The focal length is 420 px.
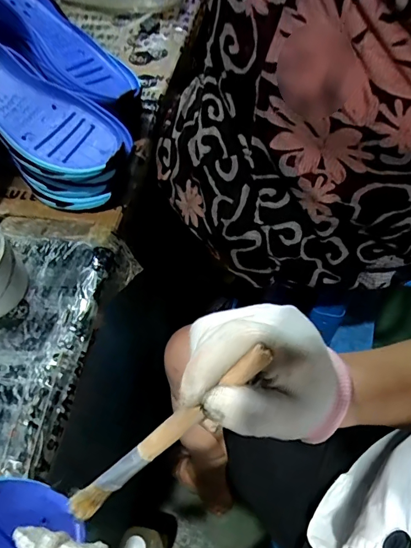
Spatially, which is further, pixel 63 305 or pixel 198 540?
pixel 198 540

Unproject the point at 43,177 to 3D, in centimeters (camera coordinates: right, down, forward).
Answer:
(-15.9, -8.9, 43.3)

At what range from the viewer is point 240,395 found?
0.190m

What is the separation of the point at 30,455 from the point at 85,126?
0.306m

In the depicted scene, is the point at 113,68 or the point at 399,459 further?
the point at 113,68

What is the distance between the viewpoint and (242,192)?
1.672 ft

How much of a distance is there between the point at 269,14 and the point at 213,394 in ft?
1.156

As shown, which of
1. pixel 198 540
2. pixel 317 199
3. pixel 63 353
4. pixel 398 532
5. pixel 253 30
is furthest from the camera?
pixel 198 540

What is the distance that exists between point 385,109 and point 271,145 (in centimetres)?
11.7

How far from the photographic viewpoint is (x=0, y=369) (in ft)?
1.155

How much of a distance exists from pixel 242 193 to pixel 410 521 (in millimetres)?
381

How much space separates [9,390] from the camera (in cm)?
34.0

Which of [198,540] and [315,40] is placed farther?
[198,540]

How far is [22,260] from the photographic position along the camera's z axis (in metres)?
0.427

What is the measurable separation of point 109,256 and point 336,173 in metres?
0.246

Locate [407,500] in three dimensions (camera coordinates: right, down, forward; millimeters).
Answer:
(117, 132, 222)

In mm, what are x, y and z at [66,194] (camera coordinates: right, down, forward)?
(-143, -76, 449)

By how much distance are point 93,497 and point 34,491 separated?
0.033 m

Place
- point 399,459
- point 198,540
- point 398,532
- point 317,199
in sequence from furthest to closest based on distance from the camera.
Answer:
point 198,540
point 317,199
point 399,459
point 398,532

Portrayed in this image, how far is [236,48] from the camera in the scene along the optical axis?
1.462ft

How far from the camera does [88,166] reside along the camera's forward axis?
0.420m

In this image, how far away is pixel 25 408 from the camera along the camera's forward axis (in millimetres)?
330

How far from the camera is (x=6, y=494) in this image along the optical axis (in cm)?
21.1
